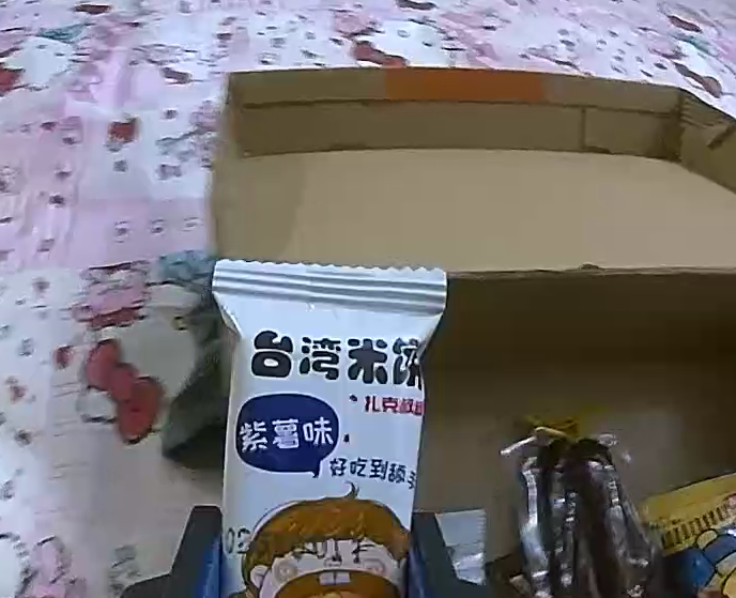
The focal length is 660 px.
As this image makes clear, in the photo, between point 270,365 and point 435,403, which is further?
point 435,403

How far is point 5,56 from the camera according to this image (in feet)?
1.656

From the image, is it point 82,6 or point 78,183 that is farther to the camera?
point 82,6

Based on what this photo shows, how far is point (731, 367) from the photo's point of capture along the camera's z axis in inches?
12.93

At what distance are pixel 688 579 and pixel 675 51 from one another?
55.7cm

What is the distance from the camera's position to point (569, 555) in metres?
0.264

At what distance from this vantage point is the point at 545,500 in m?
0.278

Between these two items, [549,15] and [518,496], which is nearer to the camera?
[518,496]

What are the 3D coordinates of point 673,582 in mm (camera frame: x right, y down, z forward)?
(144, 126, 261)

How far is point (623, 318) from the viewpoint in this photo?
0.267m

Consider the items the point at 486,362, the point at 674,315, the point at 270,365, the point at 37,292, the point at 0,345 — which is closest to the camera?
the point at 270,365

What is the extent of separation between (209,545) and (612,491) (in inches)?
8.98

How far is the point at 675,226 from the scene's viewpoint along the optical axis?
0.271 m

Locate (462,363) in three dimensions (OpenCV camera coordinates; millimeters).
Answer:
(43, 29, 296)

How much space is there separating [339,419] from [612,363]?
246mm

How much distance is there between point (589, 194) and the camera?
0.303 m

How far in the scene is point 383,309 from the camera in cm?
12.1

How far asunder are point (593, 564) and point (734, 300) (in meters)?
0.132

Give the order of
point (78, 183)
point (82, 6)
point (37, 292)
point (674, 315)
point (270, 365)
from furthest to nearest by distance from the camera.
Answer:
1. point (82, 6)
2. point (78, 183)
3. point (37, 292)
4. point (674, 315)
5. point (270, 365)

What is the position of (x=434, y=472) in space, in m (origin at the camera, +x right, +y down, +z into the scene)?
(0.031, 0.077, 0.290)

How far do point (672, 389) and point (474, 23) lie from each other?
0.423 meters

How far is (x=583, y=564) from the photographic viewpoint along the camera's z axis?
262 millimetres

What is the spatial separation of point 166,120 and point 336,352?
0.391 metres
